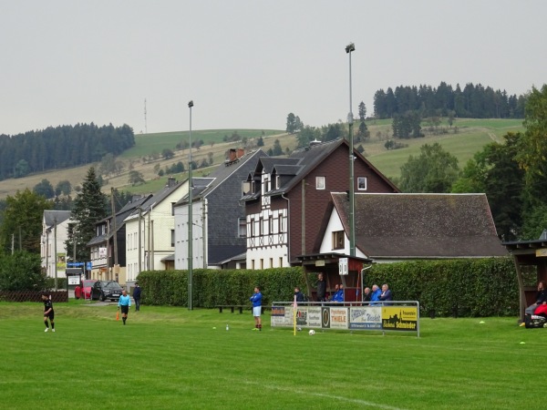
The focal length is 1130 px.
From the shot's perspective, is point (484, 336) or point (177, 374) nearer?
point (177, 374)

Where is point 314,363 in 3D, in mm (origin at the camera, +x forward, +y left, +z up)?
(22938, -820, -3198)

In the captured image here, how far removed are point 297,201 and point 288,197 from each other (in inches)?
30.7

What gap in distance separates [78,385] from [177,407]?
151 inches

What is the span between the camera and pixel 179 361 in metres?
23.7

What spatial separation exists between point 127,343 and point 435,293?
16652 mm

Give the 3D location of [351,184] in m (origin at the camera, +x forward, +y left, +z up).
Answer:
(44.50, -3.06, 0.80)

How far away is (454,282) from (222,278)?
23.3m

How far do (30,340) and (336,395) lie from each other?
2053cm

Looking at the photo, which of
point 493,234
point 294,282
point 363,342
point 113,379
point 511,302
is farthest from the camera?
point 493,234

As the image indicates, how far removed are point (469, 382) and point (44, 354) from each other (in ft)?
39.4

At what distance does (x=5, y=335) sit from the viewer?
38.7m

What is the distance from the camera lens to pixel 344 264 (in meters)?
42.4

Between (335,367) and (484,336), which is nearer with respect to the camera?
(335,367)

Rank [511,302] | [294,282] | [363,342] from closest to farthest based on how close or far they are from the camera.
1. [363,342]
2. [511,302]
3. [294,282]

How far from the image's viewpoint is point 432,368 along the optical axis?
2092 centimetres

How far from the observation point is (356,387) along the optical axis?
1748 cm

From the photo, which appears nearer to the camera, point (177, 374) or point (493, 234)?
point (177, 374)

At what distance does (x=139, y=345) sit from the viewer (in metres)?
30.3

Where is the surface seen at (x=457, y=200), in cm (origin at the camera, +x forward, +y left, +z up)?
(7169, -1161, 26)

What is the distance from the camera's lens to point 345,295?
1732 inches

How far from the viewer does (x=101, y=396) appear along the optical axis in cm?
1645

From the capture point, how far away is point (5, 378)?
65.1ft
